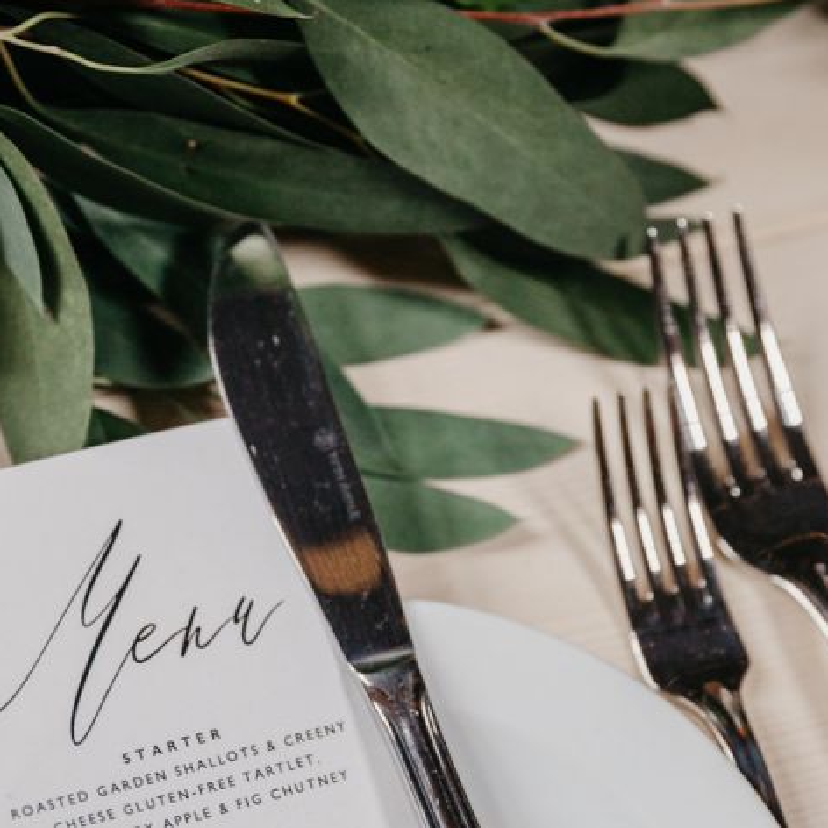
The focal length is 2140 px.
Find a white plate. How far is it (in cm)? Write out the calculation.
Pixel: (567, 735)
Opposite edges: (423, 665), (774, 827)
Size in pixels = sqrt((774 - 423)**2 + (827 - 665)**2) = 387 px
True size ~ 6.8 cm
Depth = focal length * true size / size in pixels = 2140 * 6.8 / 387 = 37.6 cm
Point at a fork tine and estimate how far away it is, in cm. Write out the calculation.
Pixel: (711, 362)
Opposite edges: (679, 218), (739, 481)
Size in pixels = sqrt((739 - 679)**2 + (481 - 218)**2) = 270 px
True size ~ 5.4 cm
Depth = focal length * true size / size in pixels = 2140 * 5.4 / 270 = 42.8 cm
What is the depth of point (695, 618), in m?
0.41
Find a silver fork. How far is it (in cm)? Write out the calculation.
Pixel: (678, 597)
Opposite edges: (618, 397), (779, 821)
Size in pixels = sqrt((779 - 618)**2 + (821 - 397)**2) = 454 px
True size ~ 8.7 cm
Depth = focal length * true size / size in pixels = 2140 * 8.7 / 454 = 41.0 cm
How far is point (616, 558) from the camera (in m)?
0.41
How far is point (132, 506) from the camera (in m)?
0.40
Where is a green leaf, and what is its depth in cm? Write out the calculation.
Pixel: (267, 176)
Opposite edges: (53, 120), (474, 221)
Size in pixels = sqrt((474 - 53)**2 + (221 - 120)**2) = 433 px
True size ~ 8.5 cm
Depth = focal length * true size / size in pixels = 2140 * 8.5 / 433 = 42.0 cm
